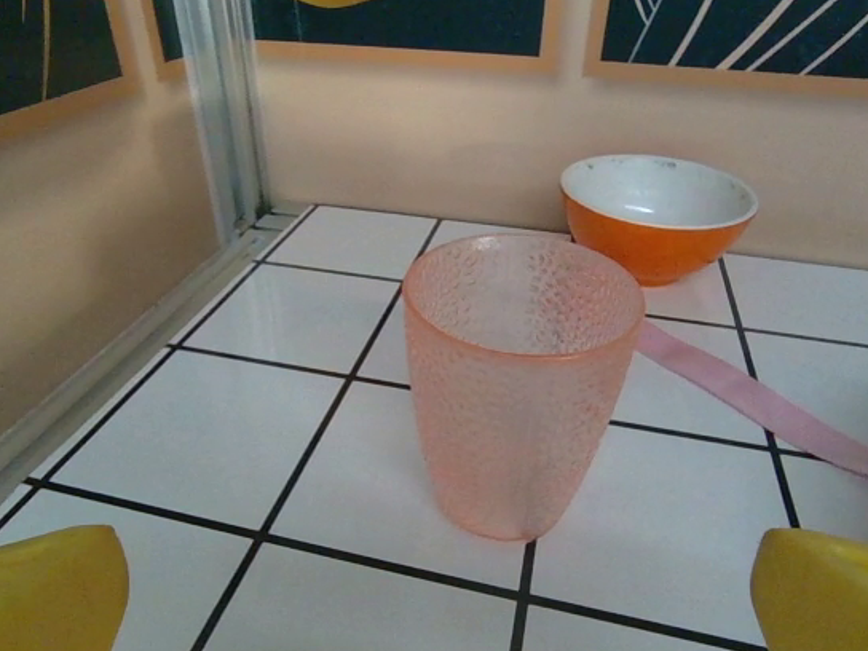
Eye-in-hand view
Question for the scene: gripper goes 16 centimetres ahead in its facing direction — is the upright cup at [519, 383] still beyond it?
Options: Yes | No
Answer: No
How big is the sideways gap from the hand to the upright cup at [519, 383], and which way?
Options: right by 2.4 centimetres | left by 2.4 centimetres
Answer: right by 2.4 centimetres
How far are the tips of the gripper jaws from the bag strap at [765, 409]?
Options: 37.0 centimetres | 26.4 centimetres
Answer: 26.4 centimetres
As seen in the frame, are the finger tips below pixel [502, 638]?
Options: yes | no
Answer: no
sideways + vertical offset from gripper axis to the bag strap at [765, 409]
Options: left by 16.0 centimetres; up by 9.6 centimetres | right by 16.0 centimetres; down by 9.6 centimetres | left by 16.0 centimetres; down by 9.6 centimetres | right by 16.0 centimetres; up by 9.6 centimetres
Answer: right by 16.0 centimetres; down by 9.6 centimetres
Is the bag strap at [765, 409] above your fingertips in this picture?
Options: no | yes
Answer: yes
